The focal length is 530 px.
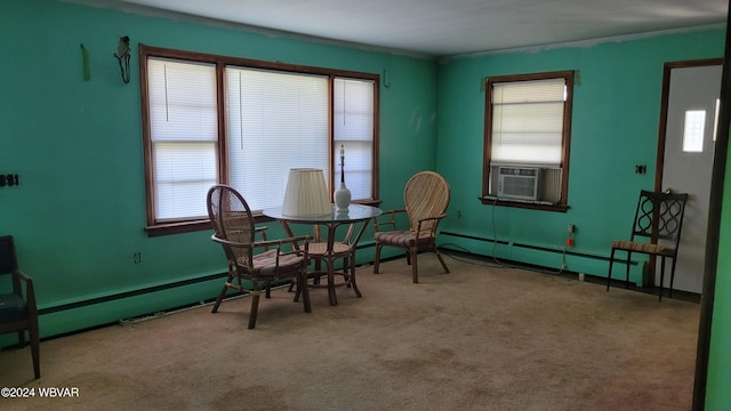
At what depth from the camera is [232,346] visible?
3578mm

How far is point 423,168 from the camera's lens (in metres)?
6.58

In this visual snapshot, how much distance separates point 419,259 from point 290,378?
3.26 metres

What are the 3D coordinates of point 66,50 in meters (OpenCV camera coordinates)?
(-2.08, -1.08, 3.67)

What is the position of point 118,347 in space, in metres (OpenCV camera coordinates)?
(-1.66, 0.95, 3.54)

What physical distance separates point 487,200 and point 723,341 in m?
4.70

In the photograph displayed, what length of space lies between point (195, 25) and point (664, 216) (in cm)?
450

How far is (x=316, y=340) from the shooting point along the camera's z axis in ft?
12.1

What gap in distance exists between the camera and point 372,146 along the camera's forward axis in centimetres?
595

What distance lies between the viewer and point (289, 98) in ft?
16.6

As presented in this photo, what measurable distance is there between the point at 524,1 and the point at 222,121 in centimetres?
261

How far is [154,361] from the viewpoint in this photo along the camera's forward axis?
3340mm

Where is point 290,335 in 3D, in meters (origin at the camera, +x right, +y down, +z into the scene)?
(-0.54, 0.93, 3.79)

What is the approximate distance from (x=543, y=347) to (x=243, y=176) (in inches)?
114

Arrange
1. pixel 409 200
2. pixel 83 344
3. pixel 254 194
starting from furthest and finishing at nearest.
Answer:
pixel 409 200 → pixel 254 194 → pixel 83 344

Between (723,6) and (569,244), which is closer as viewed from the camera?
(723,6)

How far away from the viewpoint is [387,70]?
5961mm

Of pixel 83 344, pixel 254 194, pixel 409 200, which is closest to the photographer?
pixel 83 344

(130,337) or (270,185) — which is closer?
(130,337)

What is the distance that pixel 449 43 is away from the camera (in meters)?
5.57

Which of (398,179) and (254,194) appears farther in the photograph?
(398,179)

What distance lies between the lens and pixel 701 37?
4.60 m

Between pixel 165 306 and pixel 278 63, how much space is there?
2372mm
